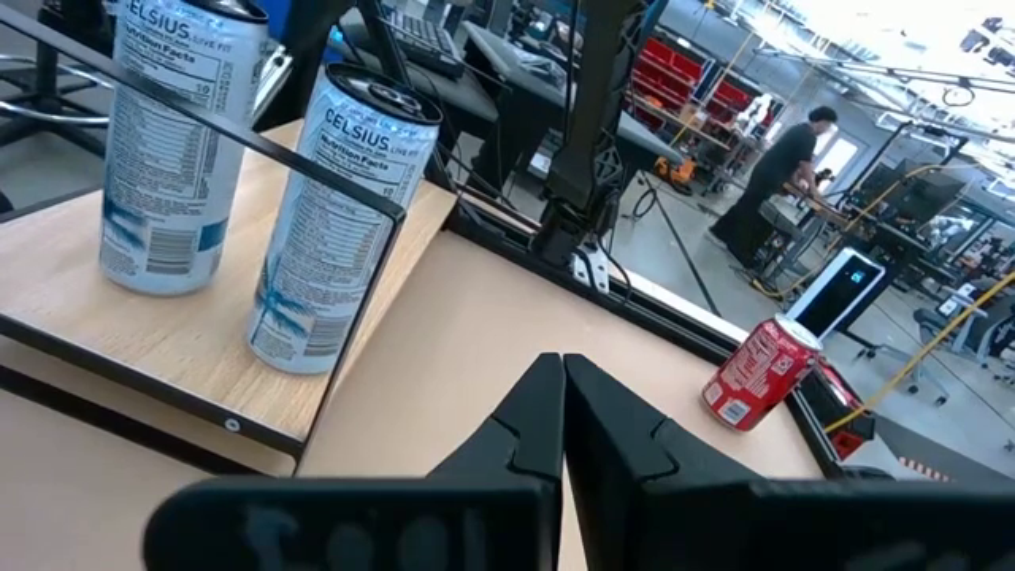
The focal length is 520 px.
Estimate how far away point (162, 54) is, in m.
0.216
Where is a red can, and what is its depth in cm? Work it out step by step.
Location: (773, 359)
Opposite edges: (719, 418), (803, 327)
Span in the image = √((803 − 719)² + (418 − 327)²) = 124 px
True span ≈ 12.6 cm
Depth = focal length × true span / span in the image = 520 × 12.6 / 124 = 52.8 cm
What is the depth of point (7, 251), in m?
0.253
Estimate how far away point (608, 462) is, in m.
0.070
